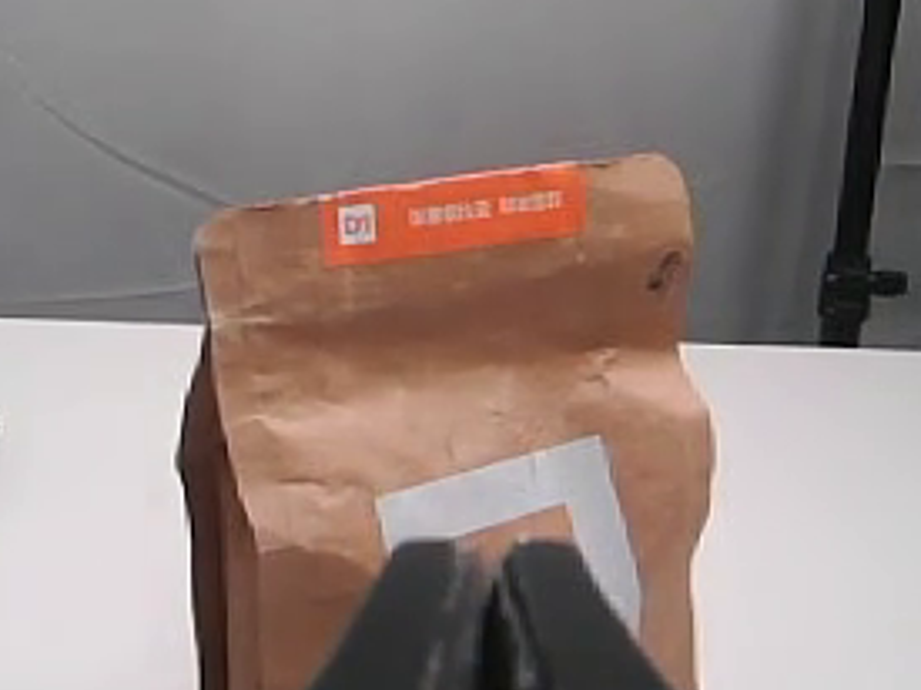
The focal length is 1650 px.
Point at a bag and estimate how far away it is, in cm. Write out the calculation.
Position in the image: (440, 360)
Edge pixels: (187, 484), (707, 435)
Size in the image = sqrt((707 - 187)**2 + (484 - 435)**2) = 522 px
Physical size ~ 12.2 cm
Distance = focal length * physical size / size in the image = 1650 * 12.2 / 522 = 38.6 cm
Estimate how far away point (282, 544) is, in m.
0.332
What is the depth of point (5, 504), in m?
0.549
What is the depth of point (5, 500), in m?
0.551
